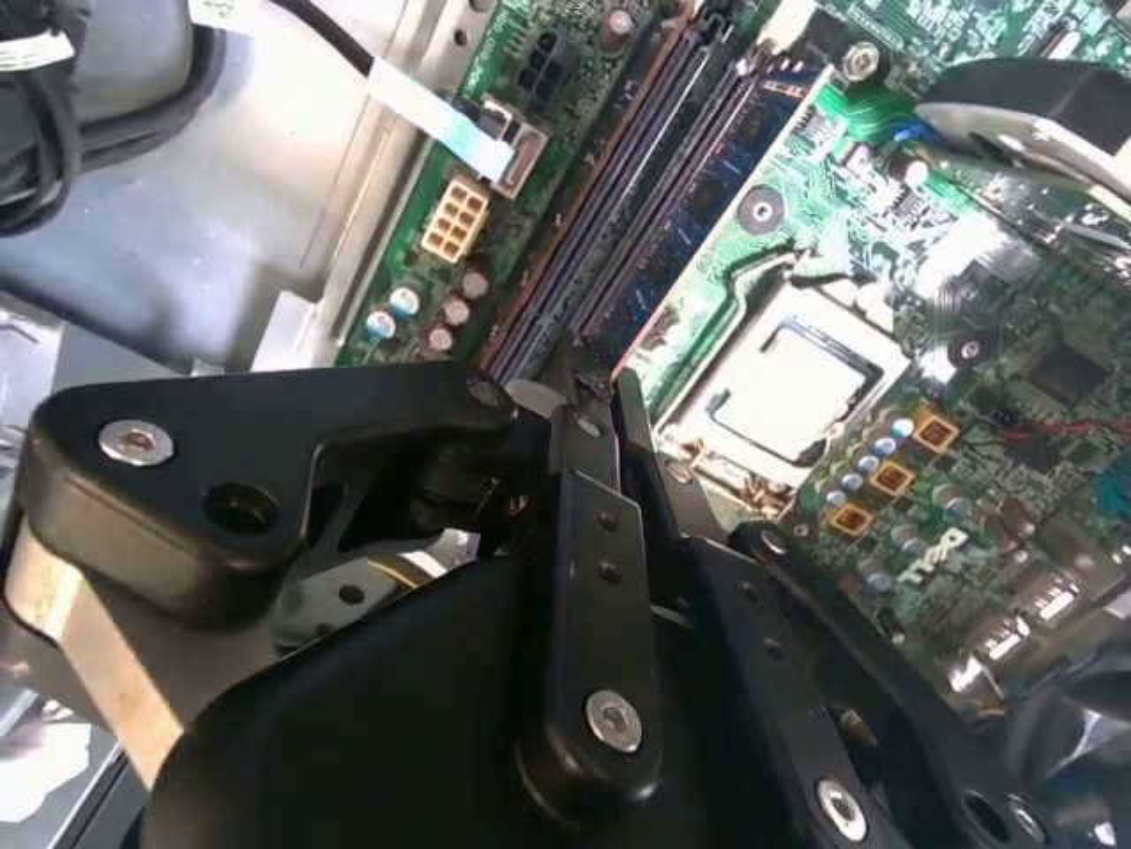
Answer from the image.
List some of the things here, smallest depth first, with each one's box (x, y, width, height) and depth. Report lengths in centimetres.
blue RAM stick: [585, 58, 240, 310]; 15.9 cm
black cable: [0, 0, 226, 237]; 16.7 cm
green computer motherboard: [339, 0, 792, 686]; 19.5 cm

